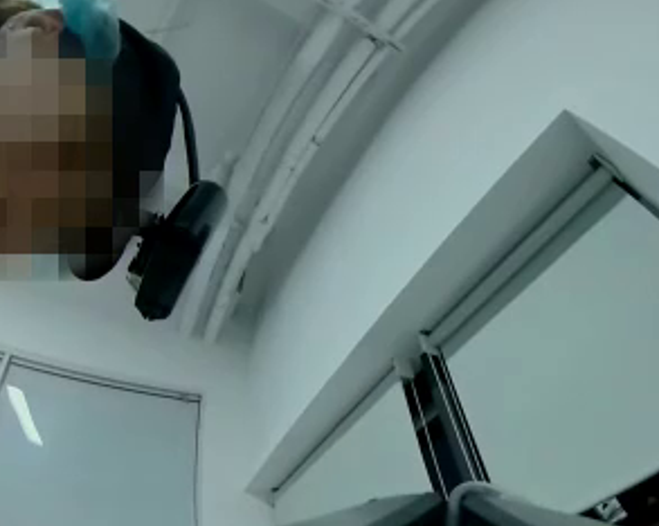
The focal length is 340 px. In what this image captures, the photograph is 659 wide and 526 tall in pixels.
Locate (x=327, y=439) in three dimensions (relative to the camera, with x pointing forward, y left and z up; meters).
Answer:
(1.292, 0.044, -0.706)

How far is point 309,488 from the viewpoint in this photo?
1307 mm

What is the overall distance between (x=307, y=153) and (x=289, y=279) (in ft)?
2.310

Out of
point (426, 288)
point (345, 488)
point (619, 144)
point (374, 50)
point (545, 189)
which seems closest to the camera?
point (619, 144)

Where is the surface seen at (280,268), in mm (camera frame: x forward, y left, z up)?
(2329, 323, -34)

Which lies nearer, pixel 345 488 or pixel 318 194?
pixel 345 488

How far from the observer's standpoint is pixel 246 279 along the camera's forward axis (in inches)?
104.26

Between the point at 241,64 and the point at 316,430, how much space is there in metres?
2.151

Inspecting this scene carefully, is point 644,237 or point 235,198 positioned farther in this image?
point 235,198

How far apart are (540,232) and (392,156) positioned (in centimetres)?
72.6

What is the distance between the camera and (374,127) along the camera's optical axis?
5.560 feet

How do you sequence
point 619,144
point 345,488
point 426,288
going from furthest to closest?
1. point 345,488
2. point 426,288
3. point 619,144

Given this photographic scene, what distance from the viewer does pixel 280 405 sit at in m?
1.466

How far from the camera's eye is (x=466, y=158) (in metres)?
0.855

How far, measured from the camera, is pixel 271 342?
1.922 m

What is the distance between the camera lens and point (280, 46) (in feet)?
6.832

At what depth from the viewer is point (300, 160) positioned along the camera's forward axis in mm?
1683

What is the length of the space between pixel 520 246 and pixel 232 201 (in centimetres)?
142.5

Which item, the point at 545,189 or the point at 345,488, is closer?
the point at 545,189

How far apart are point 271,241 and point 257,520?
1694mm

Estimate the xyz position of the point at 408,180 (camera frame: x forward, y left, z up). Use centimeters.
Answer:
(110.7, -24.5, 27.5)

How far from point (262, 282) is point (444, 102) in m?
1.884

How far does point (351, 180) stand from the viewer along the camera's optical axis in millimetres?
1646
